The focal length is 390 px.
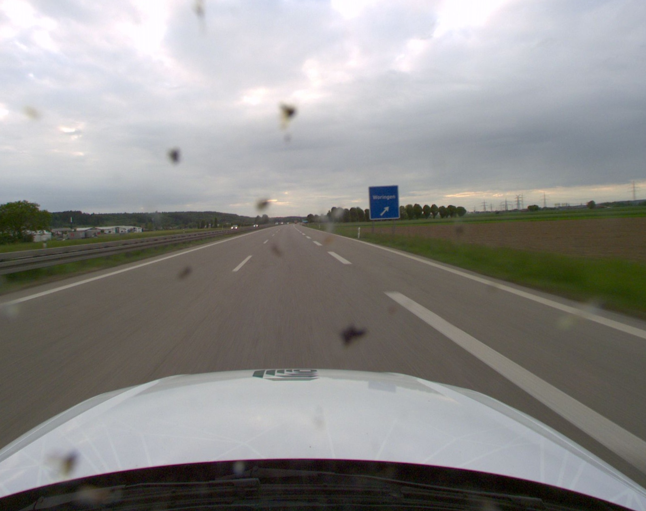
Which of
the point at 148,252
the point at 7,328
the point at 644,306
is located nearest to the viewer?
the point at 7,328

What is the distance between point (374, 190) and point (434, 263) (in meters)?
23.6

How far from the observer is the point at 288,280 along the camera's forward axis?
10433 mm

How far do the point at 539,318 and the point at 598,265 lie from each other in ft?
13.1

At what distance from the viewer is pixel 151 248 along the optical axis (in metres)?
20.7

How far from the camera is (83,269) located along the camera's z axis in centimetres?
1265

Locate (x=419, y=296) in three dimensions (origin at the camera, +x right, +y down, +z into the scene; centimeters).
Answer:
(188, 78, 826)

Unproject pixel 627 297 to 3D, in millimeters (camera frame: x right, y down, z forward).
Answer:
(5333, 687, 7747)

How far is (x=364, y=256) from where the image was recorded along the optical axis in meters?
17.3

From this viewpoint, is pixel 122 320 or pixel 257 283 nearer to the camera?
pixel 122 320

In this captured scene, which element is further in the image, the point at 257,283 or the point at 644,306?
the point at 257,283

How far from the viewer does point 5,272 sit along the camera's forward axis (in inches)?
357

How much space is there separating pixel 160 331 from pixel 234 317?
3.96 ft

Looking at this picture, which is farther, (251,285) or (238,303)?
(251,285)

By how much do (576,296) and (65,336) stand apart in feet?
29.8

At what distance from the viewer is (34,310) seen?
22.7ft

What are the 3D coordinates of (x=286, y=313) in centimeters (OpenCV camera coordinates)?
(-66, 96, 681)

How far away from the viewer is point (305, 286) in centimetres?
947

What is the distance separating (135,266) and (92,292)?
584 cm

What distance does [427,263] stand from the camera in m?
14.7

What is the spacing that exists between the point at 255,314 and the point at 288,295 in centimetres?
167

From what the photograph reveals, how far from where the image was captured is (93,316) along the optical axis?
643 centimetres

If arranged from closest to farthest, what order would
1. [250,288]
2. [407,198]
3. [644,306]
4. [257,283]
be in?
[644,306] < [250,288] < [257,283] < [407,198]
